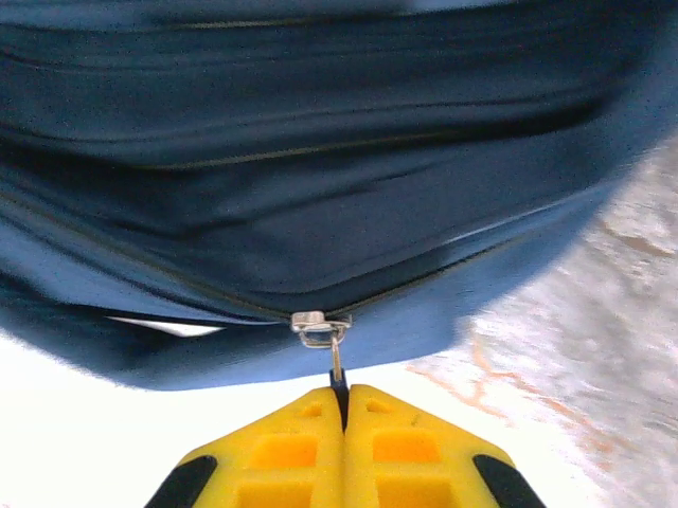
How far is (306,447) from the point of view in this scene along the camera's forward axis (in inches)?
2.80

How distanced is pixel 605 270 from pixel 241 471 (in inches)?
6.35

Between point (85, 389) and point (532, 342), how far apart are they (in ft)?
0.635

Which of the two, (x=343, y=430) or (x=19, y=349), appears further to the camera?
(x=19, y=349)

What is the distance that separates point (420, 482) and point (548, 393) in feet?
0.421

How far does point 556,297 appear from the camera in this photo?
165mm

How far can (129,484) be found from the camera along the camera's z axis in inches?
6.99

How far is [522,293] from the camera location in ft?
0.547

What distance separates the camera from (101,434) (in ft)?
0.593

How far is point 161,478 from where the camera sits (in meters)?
0.176

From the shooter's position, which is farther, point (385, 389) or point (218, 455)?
point (385, 389)

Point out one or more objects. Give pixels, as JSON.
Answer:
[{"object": "student bag", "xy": [318, 159]}, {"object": "silver slider", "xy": [318, 323]}]

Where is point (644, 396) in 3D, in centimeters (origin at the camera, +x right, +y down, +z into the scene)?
(11.8, 5.5, 15.9)

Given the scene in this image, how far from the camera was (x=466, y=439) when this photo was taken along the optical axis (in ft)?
0.222

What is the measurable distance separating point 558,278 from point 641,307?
33mm

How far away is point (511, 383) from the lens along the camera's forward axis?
16.5 cm

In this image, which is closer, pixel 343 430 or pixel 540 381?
pixel 343 430

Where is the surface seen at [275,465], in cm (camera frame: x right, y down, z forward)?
(-1.1, 3.8, 7.3)
